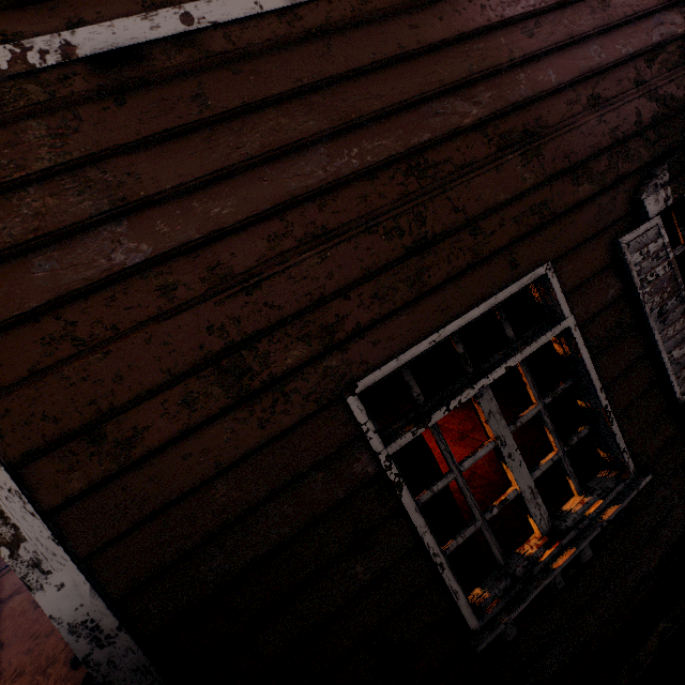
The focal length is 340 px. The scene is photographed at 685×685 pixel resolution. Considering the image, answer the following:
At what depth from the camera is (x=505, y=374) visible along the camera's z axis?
618cm

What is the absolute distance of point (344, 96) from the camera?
1601mm

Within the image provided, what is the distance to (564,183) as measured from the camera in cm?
203

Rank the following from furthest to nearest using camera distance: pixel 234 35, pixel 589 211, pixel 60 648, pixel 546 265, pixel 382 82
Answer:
pixel 60 648
pixel 589 211
pixel 546 265
pixel 382 82
pixel 234 35

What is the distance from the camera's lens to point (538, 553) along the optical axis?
1955 mm

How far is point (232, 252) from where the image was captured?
4.77ft

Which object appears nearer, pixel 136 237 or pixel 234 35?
pixel 136 237

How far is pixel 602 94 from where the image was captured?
7.00 feet

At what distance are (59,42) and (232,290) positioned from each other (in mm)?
1061

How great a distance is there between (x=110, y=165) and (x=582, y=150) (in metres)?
2.49

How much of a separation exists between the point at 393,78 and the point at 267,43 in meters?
0.61

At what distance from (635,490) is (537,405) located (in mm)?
801

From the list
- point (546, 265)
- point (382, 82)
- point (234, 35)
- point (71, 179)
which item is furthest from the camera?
point (546, 265)

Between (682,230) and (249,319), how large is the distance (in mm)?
3013

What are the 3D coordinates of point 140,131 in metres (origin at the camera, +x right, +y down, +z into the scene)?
(-0.78, -0.82, 1.33)

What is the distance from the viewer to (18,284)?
4.00 ft

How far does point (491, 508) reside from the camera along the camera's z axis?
1.93 m

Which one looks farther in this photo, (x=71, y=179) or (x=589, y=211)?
(x=589, y=211)

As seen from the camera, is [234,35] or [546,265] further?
[546,265]

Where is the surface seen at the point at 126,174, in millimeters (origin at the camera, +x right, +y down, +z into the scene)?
(-834, -648, 1324)

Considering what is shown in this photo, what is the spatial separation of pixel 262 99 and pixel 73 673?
9.35 meters

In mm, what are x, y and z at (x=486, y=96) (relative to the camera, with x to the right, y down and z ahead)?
(778, -1327, 1851)

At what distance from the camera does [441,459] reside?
482cm
